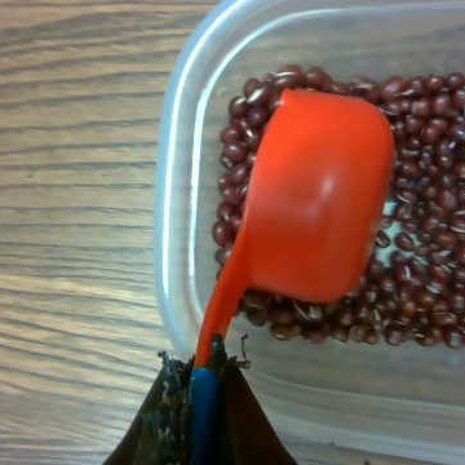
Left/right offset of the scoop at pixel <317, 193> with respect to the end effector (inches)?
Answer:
1.1 in right
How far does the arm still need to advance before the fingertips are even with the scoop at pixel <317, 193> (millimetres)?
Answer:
Approx. 39 mm
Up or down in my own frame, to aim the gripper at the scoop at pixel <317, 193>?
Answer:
Up
